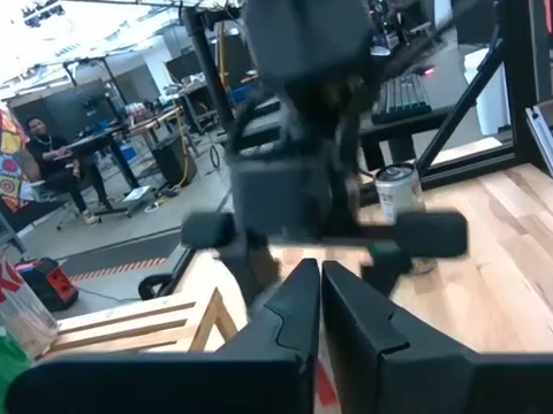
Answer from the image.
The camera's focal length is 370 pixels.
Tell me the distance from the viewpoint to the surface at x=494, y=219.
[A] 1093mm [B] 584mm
[B] 584mm
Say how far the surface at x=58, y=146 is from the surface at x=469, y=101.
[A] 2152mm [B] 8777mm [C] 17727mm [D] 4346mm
[D] 4346mm
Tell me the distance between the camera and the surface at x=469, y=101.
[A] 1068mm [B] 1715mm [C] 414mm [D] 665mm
[D] 665mm
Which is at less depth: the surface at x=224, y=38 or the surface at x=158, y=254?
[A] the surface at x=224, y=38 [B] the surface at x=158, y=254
[A] the surface at x=224, y=38
